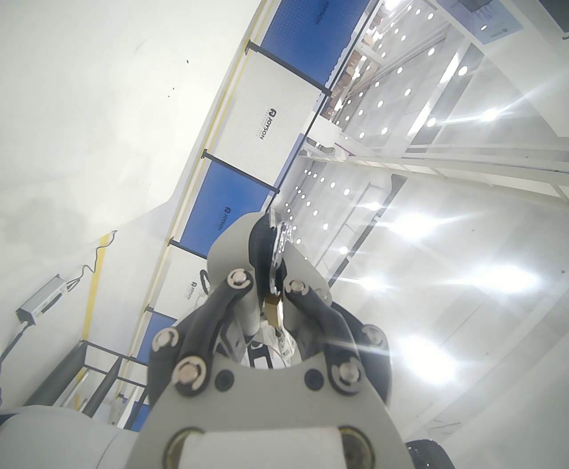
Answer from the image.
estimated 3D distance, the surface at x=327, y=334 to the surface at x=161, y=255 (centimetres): 393.7
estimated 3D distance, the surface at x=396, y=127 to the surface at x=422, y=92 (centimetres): 101.7
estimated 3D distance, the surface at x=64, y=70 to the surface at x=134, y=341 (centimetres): 557.4
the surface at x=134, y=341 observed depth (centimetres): 432.9
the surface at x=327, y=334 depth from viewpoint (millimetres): 80
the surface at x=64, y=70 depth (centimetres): 16.2
